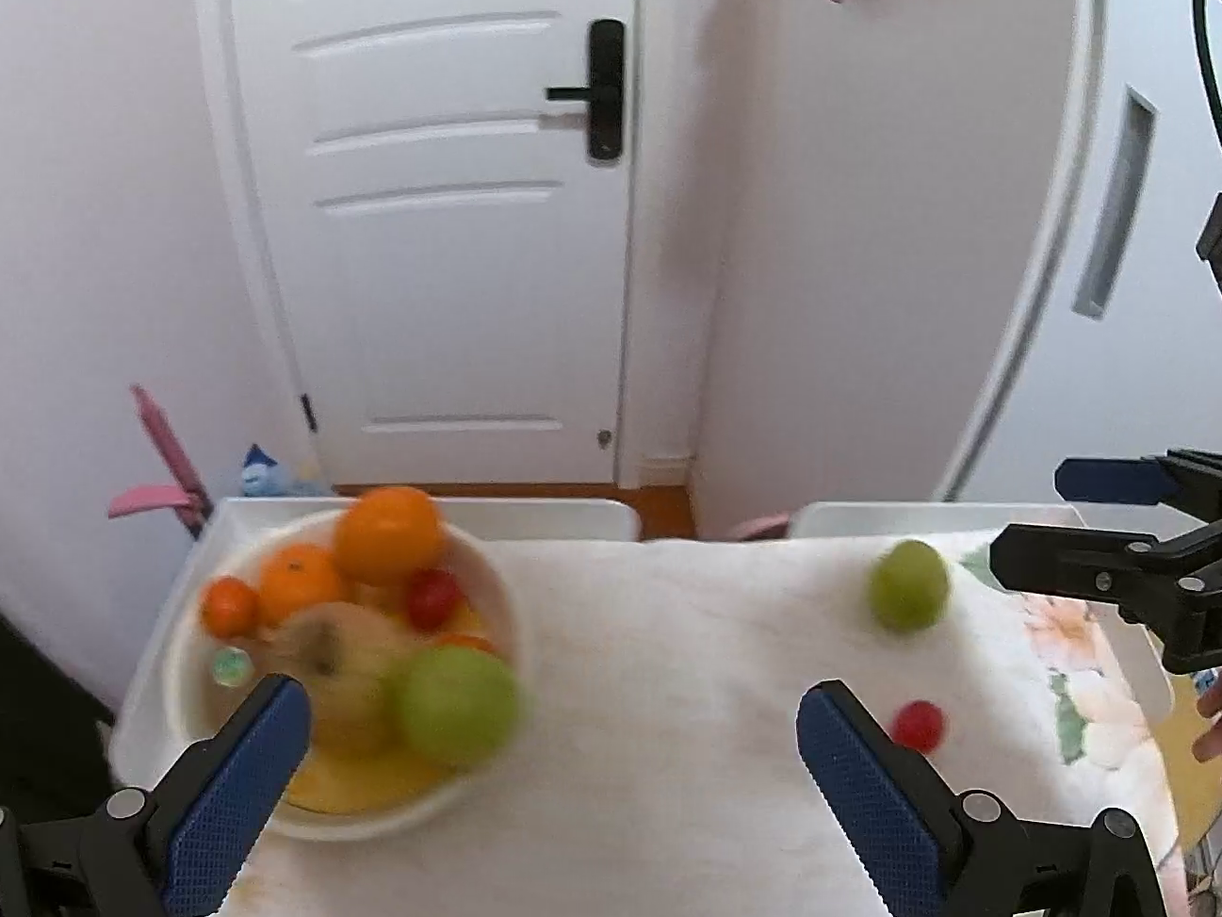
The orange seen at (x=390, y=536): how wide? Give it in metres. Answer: 0.06
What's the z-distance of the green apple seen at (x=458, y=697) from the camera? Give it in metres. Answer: 0.21
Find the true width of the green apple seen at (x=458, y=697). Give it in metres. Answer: 0.05
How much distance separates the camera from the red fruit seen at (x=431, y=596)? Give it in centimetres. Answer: 30
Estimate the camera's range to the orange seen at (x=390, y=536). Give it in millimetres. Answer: 283
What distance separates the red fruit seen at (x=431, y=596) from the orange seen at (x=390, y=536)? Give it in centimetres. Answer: 4
